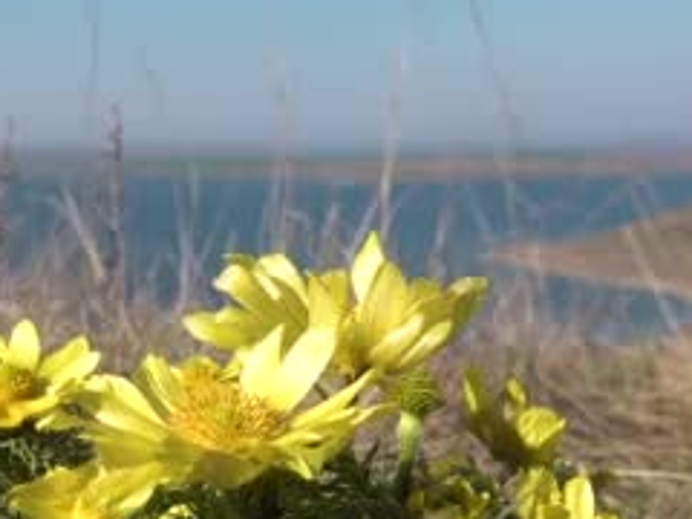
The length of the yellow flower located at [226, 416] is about 0.059 meters.
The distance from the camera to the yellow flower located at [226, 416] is 0.504 meters.
